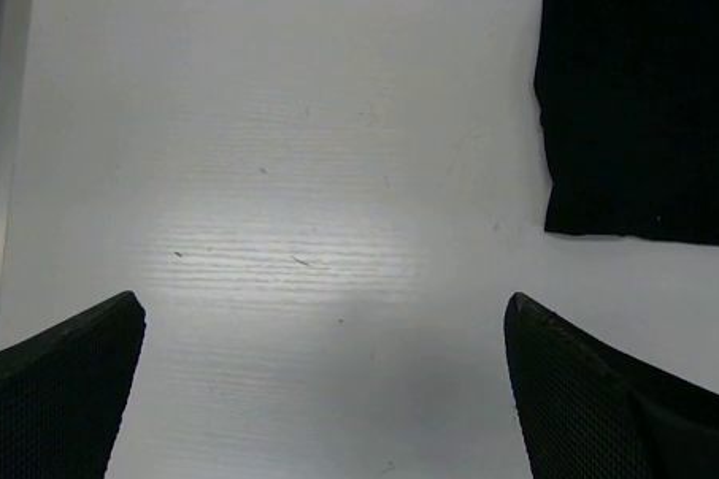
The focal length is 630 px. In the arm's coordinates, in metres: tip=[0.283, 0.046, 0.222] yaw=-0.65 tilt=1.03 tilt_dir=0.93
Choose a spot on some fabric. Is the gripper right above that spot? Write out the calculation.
Fabric: pixel (691, 75)
Where the gripper would land: (337, 316)
Offset right in the image ≈ 0.209 m
Offset up in the image ≈ 0.145 m
Image right, in the arm's axes = (cos(yaw), sin(yaw)) = (cos(-0.65), sin(-0.65)) = (0.796, -0.605)
Image up, in the arm's axes = (-sin(yaw), cos(yaw)) = (0.605, 0.796)
Move = offset right * image right + offset up * image up = 0.209 * (0.796, -0.605) + 0.145 * (0.605, 0.796) = (0.254, -0.011) m
Target = tip + move = (0.283, 0.046) + (0.254, -0.011) = (0.537, 0.035) m
Distance to move = sqrt(0.254^2 + (-0.011)^2) = 0.254 m
Lined up (within 0.02 m)? 0.254 >= 0.02, so no
